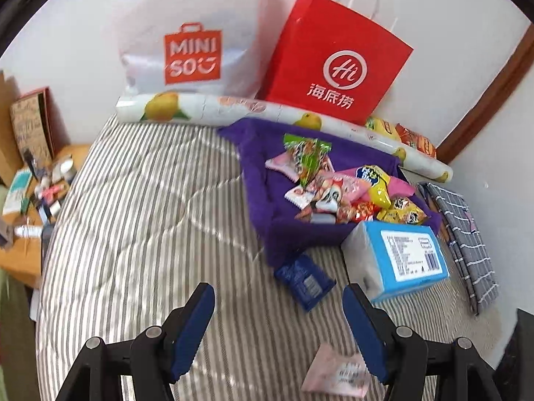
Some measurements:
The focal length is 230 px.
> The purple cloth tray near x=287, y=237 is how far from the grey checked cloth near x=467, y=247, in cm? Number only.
43.0
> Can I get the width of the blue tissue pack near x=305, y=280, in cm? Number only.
5.3
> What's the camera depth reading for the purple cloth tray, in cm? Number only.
23.9
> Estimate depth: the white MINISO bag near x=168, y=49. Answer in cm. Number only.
22.8
